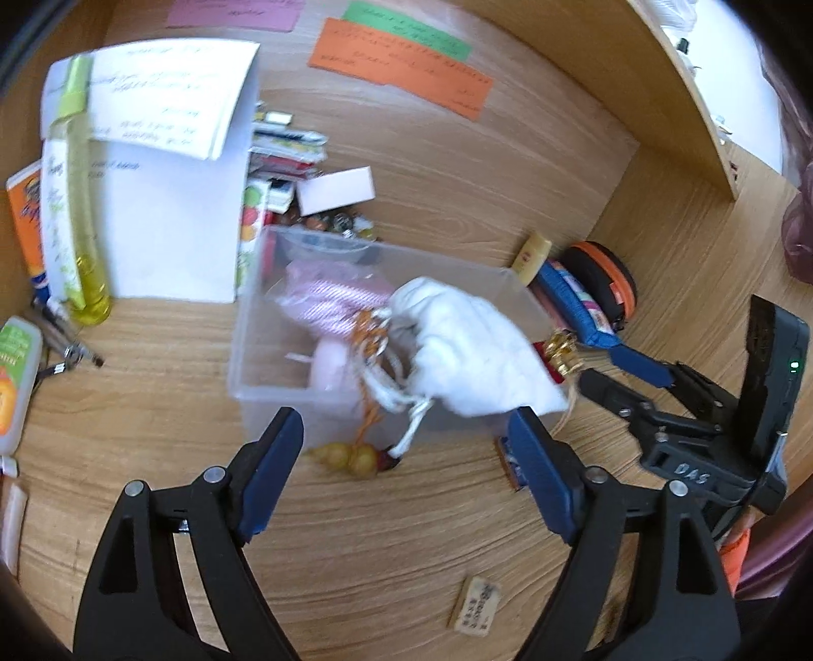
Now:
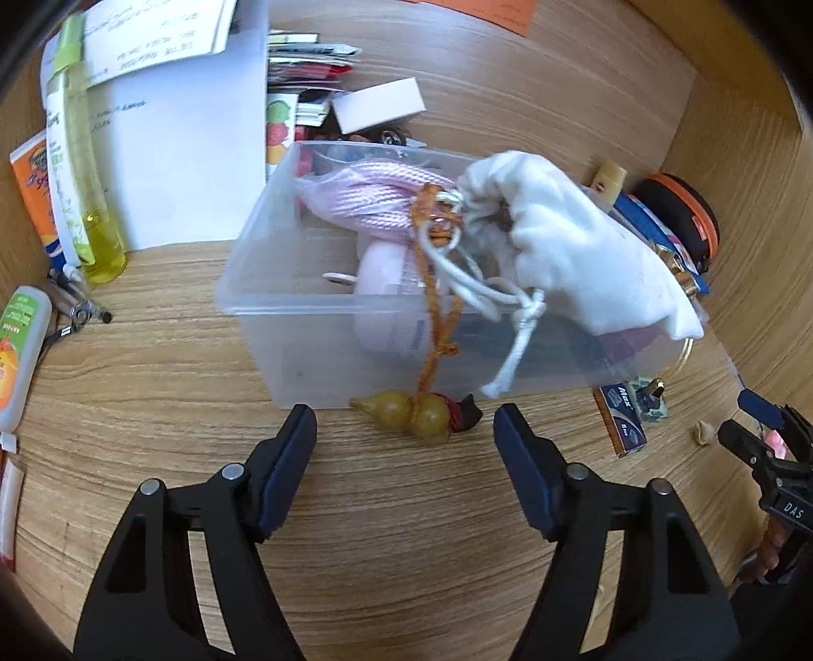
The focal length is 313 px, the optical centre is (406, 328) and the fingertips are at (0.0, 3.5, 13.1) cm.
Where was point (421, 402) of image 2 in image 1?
[357, 451]
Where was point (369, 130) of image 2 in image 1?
[325, 212]
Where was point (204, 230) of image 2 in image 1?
[180, 290]
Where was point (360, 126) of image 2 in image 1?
[318, 209]
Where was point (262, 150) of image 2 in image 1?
[237, 229]
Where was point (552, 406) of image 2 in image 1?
[457, 453]
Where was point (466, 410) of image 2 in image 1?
[389, 456]
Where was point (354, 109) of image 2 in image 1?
[314, 195]
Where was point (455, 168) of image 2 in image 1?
[393, 260]
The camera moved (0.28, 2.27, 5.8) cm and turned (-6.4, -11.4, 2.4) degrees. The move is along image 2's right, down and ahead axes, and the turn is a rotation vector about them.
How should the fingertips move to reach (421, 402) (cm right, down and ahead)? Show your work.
Match in image 1: (357, 451)
Lens distortion: too large to triangulate
Depth by eye ≈ 12.4 cm
Right of the camera = (x − centre x) × depth / focal length = (421 − 406) × 12.4 / 313 = 0.6 cm
Down from the camera = (y − centre y) × depth / focal length = (402 − 328) × 12.4 / 313 = 2.9 cm
Offset = (right, down, depth) − fingertips = (0.6, 2.9, 12.4) − (0.0, 3.5, 13.1) = (0.6, -0.6, -0.7) cm
Between the fingers? yes
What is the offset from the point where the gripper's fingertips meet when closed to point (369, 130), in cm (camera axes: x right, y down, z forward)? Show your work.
Match in image 1: (325, 212)
Lens distortion: too large to triangulate
Depth by eye ≈ 22.2 cm
Right of the camera ≈ -3.1 cm
Down from the camera ≈ -16.5 cm
Offset = (right, down, depth) − fingertips = (-3.1, -16.5, 22.2) − (0.0, 3.5, 13.1) = (-3.1, -20.0, 9.1) cm
Between the fingers? no
